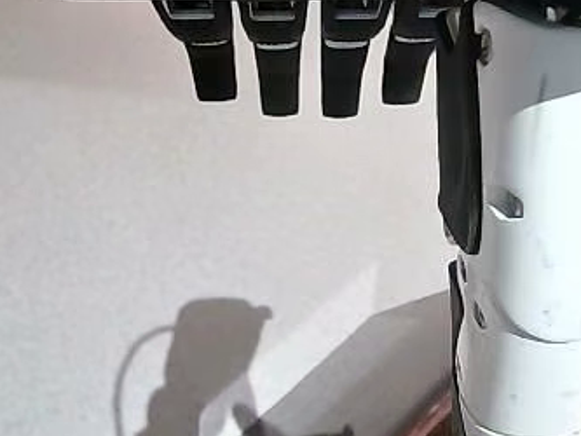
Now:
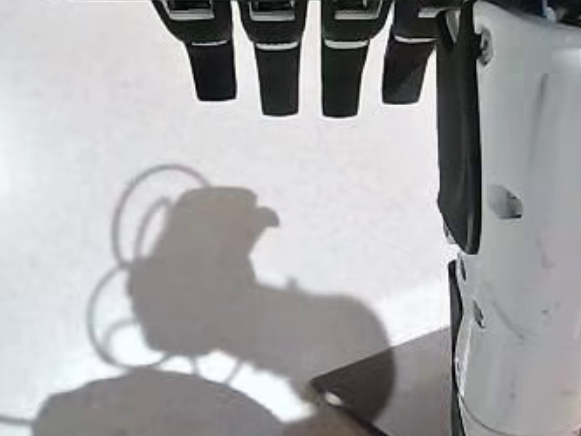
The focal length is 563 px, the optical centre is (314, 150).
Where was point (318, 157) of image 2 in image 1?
[152, 267]
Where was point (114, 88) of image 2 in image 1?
out of view
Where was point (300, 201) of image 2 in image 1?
[145, 312]
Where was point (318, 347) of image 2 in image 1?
out of view
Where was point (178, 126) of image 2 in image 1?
[9, 285]
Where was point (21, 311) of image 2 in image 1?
out of view
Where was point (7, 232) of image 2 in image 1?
out of view
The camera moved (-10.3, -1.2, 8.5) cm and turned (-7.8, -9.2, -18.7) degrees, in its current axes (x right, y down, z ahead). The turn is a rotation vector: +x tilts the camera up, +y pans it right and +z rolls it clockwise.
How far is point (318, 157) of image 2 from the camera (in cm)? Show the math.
Same point in image 1: (152, 267)
Lens distortion: small
Corrected for the turn = (152, 267) rotated by (7.8, 9.2, 18.7) degrees = (231, 146)
Disparity in x = 231 − 318 = -87 px
Pixels from centre = 231 − 314 = -83 px
Depth = (focal length × move right − pixels from centre × move ahead) ÷ disparity = (563 × (-10.3) − (-83) × 8.5) ÷ (-87) = (-5798.9 − (-705.5)) ÷ (-87) = -5093.4 ÷ (-87) = 58.5 cm
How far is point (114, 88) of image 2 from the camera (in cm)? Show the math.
Same point in image 1: out of view, so can't triangulate
Estimated depth ≈ 57.6 cm
